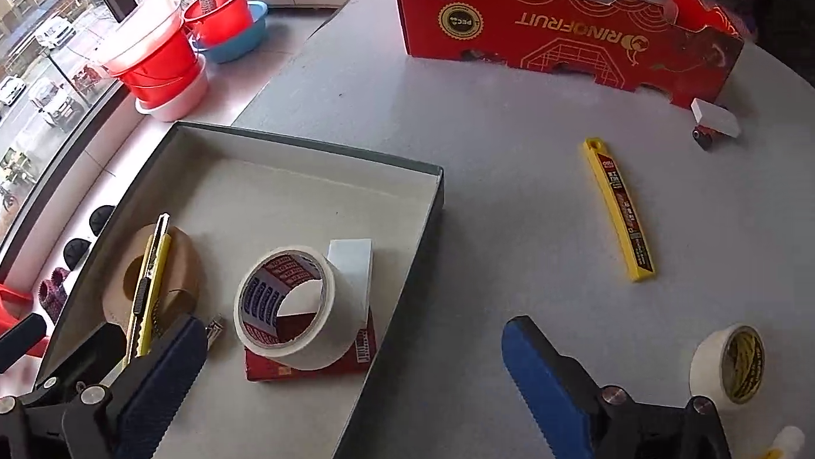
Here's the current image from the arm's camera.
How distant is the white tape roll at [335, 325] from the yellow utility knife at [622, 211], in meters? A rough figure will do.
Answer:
0.18 meters
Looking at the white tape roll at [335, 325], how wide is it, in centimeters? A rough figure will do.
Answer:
6 centimeters
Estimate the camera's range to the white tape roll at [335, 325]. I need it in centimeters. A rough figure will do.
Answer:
14 centimeters
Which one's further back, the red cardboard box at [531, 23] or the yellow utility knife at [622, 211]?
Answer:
the red cardboard box
